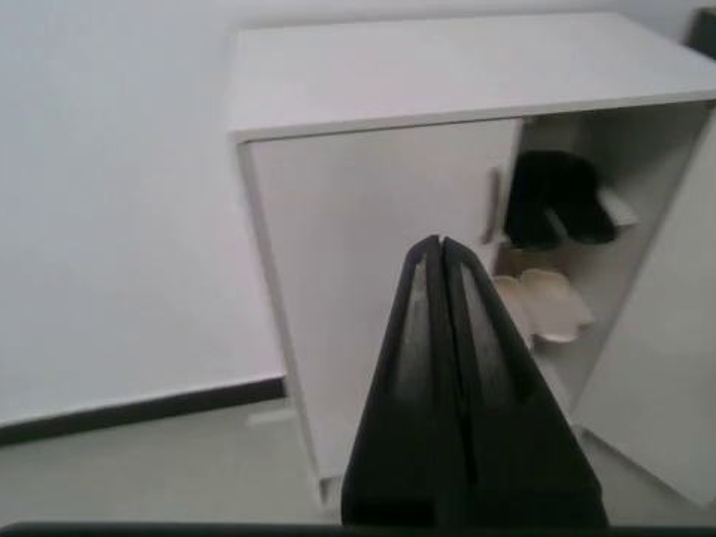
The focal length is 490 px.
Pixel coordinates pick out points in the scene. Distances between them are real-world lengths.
From the point at <33, 331> to the point at <38, 400> it is 0.19 meters.
The point at <140, 309> is at a depth of 0.85 meters.
The z-distance from the camera to the point at <175, 484> is 0.96 meters.
The distance from the camera to the point at <680, 90> is 0.42 meters.
Seen from the camera, the point at <33, 331> lies further off than the point at <482, 178> by about 0.40 meters.
